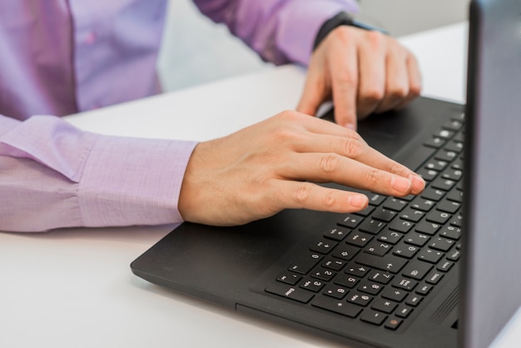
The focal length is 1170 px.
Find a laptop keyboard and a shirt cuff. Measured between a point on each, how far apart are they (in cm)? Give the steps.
Laptop keyboard: at (387, 246), depth ~ 91.5 cm
Shirt cuff: at (132, 181), depth ~ 100.7 cm
Gap across the image ~ 21.5 cm
Depth gap = 100.7 - 91.5 = 9.2 cm
Distance = sqrt(gap across the image**2 + depth gap**2) = sqrt(21.5**2 + 9.2**2) = 23.4 cm
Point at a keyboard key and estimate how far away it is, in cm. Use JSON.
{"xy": [337, 306], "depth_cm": 85.0}
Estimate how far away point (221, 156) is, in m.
1.002
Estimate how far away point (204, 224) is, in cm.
97.6
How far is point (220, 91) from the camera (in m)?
1.268
